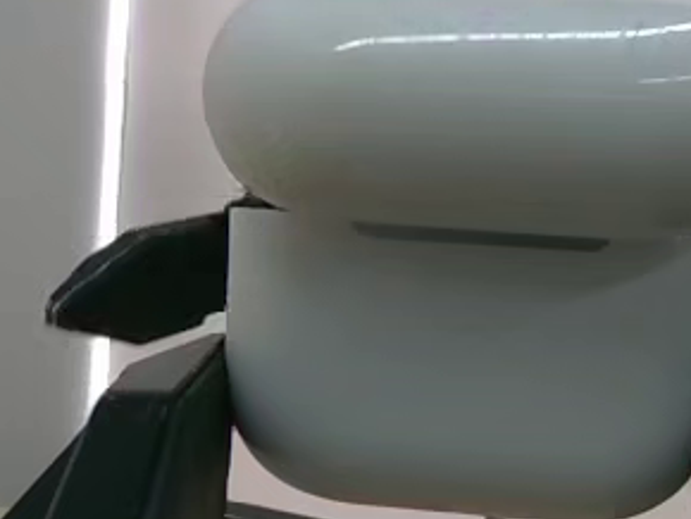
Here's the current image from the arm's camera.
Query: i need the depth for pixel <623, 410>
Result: 8.6 centimetres.
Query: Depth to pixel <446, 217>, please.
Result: 8.0 centimetres.
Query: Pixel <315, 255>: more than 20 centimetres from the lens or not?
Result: No.
